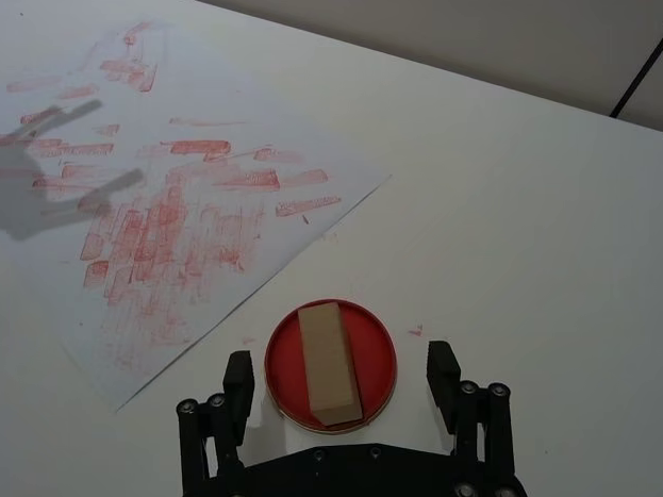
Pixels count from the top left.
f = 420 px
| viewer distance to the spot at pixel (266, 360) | 21.4 cm |
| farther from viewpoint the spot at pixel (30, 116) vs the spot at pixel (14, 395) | the spot at pixel (30, 116) |
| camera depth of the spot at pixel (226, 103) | 31.1 cm |
